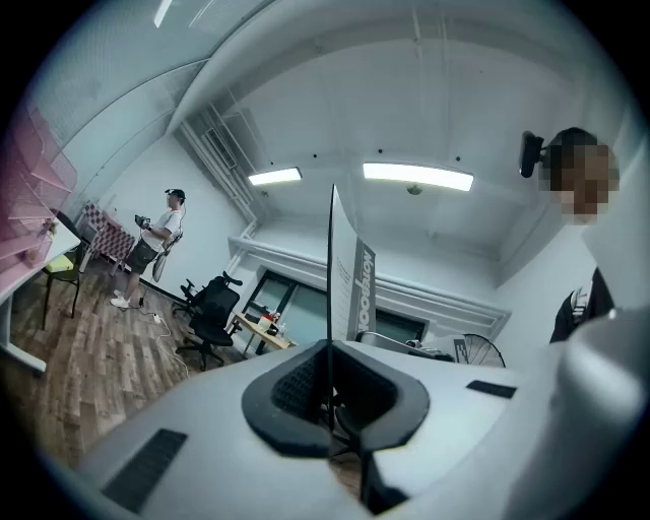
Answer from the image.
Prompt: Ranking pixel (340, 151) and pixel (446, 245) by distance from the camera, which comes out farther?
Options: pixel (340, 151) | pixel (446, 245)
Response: pixel (446, 245)

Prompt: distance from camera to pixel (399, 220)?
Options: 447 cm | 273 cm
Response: 273 cm

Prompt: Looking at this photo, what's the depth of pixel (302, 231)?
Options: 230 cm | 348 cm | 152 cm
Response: 348 cm

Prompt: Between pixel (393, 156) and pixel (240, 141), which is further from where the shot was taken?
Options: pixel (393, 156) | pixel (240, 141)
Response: pixel (240, 141)

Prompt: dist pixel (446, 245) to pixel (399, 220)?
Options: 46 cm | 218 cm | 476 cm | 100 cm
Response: 100 cm

